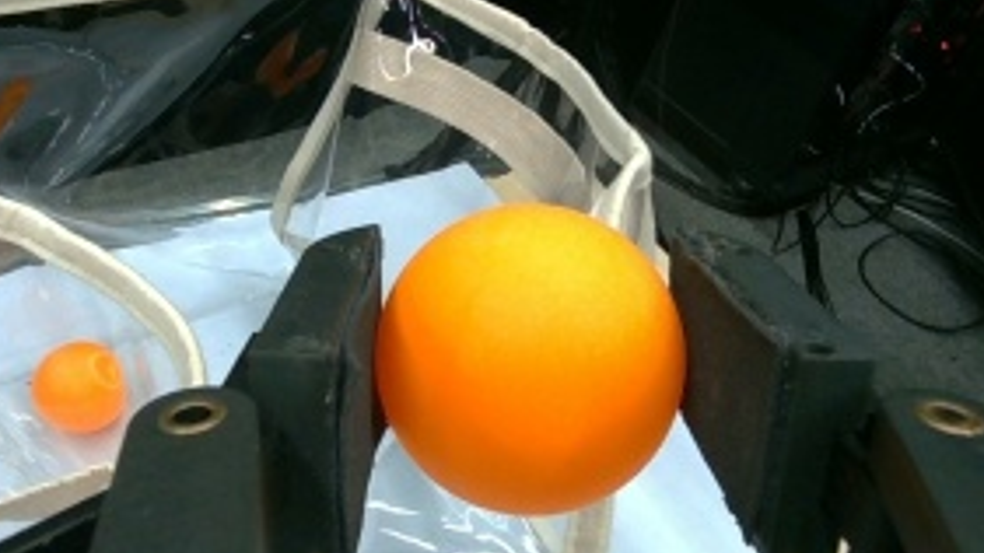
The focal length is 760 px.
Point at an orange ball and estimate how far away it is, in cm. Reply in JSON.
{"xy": [75, 376], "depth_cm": 31.8}
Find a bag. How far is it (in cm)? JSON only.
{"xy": [47, 155], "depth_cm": 27.9}
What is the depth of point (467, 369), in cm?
8.2
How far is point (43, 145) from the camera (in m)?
0.275
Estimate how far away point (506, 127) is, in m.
0.321
